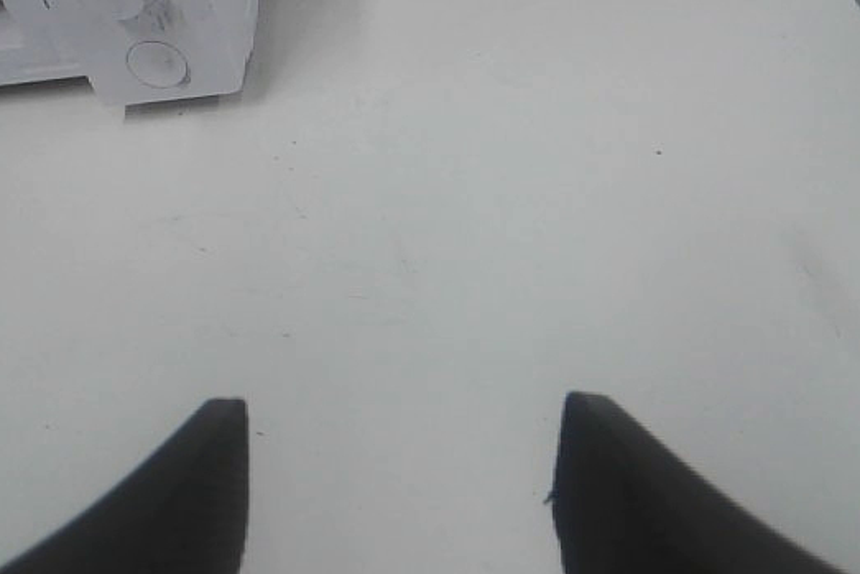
In the picture, do the jaws of the gripper sit to the left or to the right of the round button seen at x=158, y=66? Return JSON.
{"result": "right"}
Would going 9 inches forward leave the gripper's fingertips short of the round button seen at x=158, y=66? Return JSON.
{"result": true}
